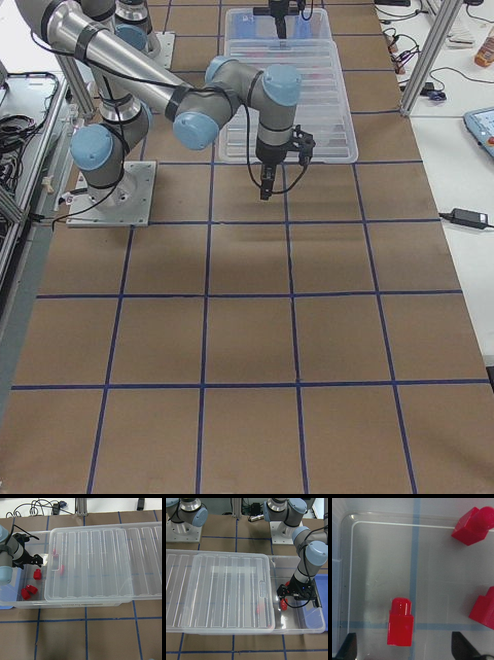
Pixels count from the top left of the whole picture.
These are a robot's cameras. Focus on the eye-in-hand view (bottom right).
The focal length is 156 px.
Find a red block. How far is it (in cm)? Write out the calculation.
Position in the image: (400, 624)
Edge pixels: (398, 645), (403, 598)
Size in pixels = √((403 - 398)² + (645 - 598)²) = 47 px
Actual size ≈ 6.1 cm
Depth = focal length · actual size / size in pixels = 156 · 6.1 / 47 = 20.2 cm
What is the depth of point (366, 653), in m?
0.229
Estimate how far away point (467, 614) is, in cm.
23.6
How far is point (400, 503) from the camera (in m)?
0.211
